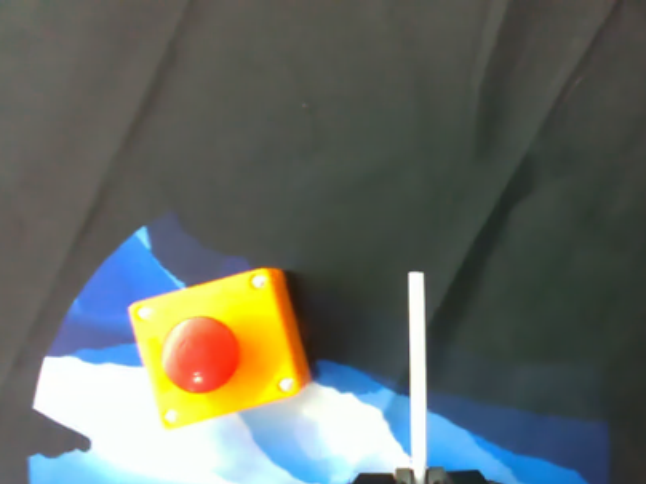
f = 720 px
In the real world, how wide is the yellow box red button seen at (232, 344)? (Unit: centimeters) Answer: about 8.2 cm
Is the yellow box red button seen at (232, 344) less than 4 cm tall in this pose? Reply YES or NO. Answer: NO
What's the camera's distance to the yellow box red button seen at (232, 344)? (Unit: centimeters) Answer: about 36.9 cm
